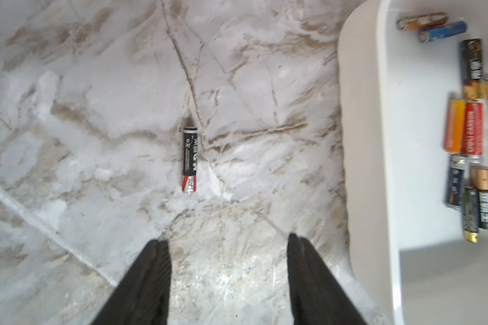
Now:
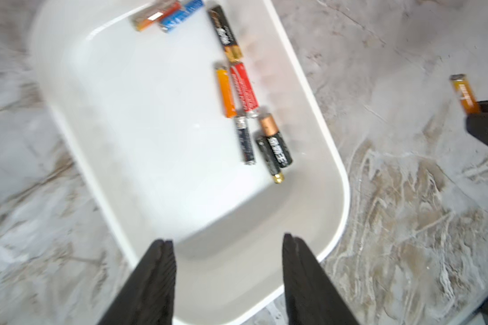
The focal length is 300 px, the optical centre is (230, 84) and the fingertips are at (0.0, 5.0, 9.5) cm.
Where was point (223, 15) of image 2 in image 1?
[481, 51]
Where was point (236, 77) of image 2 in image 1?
[473, 115]
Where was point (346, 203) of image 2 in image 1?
out of view
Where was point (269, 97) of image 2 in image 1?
out of view
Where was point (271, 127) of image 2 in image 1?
[486, 181]
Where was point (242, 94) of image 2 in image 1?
[473, 134]
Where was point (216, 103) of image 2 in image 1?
[440, 131]
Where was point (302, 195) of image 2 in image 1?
out of view
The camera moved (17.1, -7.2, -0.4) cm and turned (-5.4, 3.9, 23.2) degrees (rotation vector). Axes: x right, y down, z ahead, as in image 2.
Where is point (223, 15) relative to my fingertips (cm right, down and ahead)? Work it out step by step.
In image 1: (481, 51)
Lens distortion: small
Corrected for the turn = (481, 51) rotated by (5.4, -3.9, -23.2) degrees = (418, -66)
Disparity in x = 418 - 223 = 195 px
Pixels from centre = 418 - 230 = 188 px
Depth = (focal length × move right - pixels from centre × move ahead) / disparity = (300 × 17.1 - 188 × (-0.4)) / 195 = (5130 - (-75.2)) / 195 = 5205.2 / 195 = 26.7 cm
Right of the camera ≈ -0.6 cm
Down from the camera ≈ -5.7 cm
Offset = (right, down, depth) - fingertips = (-0.6, -5.7, 26.7) - (0.0, 5.0, 9.5) = (-0.6, -10.7, 17.2) cm
Between the fingers? no
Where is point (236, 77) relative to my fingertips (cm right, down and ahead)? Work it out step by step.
In image 1: (473, 115)
Lens distortion: small
Corrected for the turn = (473, 115) rotated by (5.4, -3.9, -23.2) degrees = (431, -4)
Disparity in x = 431 - 236 = 195 px
Pixels from centre = 431 - 230 = 201 px
Depth = (focal length × move right - pixels from centre × move ahead) / disparity = (300 × 17.1 - 201 × (-0.4)) / 195 = (5130 - (-80.4)) / 195 = 5210.4 / 195 = 26.7 cm
Right of the camera = (x - centre x) × depth / focal length = (236 - 230) × 26.7 / 300 = 0.5 cm
Down from the camera = (y - centre y) × depth / focal length = (77 - 84) × 26.7 / 300 = -0.6 cm
Offset = (right, down, depth) - fingertips = (0.5, -0.6, 26.7) - (0.0, 5.0, 9.5) = (0.5, -5.6, 17.2) cm
Between the fingers? no
